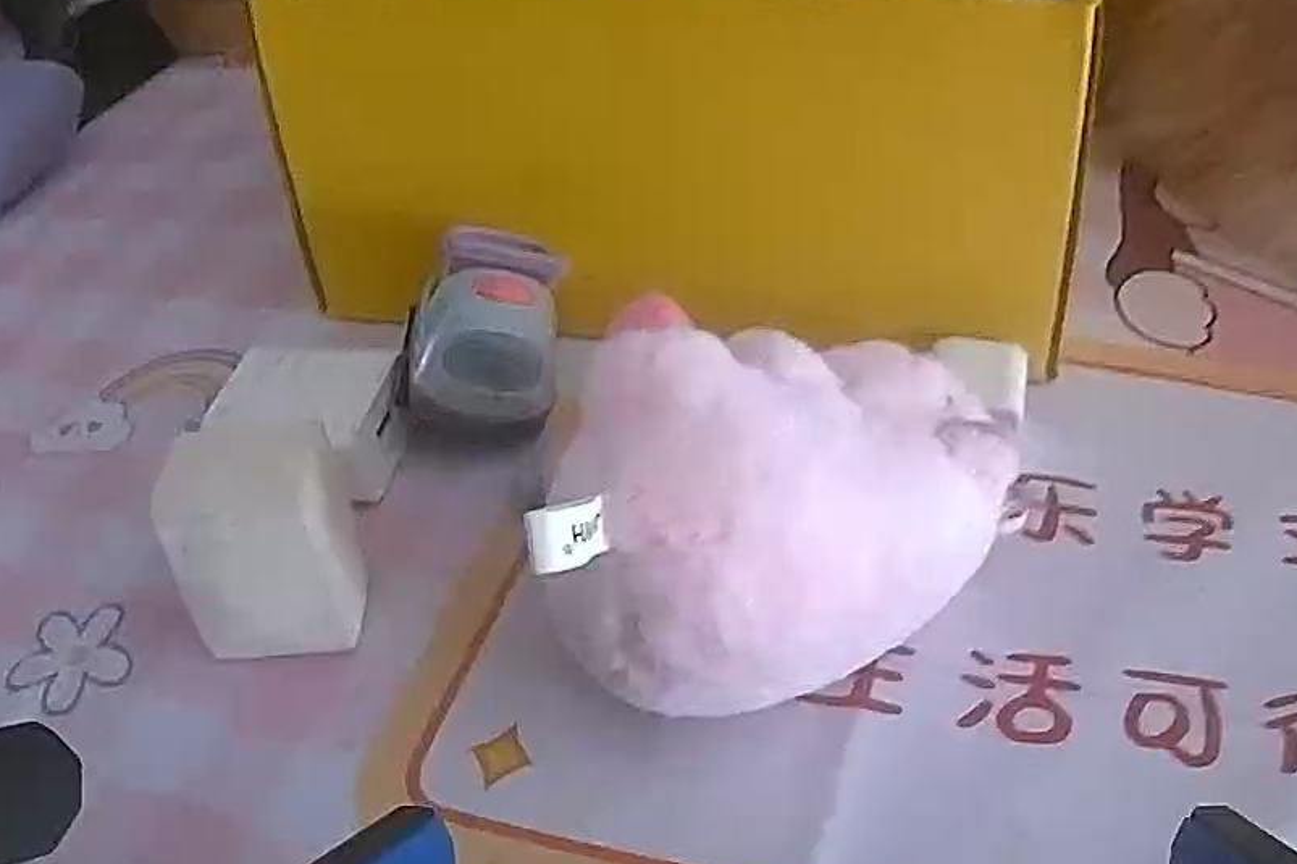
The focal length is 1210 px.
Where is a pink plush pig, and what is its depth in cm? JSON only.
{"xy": [768, 527], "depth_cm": 21.7}
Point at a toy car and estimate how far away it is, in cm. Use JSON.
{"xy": [485, 349], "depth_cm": 30.2}
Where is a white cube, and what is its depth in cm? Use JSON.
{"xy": [259, 543], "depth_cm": 24.7}
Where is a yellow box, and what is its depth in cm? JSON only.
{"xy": [687, 155], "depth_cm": 31.2}
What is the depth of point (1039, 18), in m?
0.268
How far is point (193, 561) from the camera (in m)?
0.248
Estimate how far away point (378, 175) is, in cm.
33.2
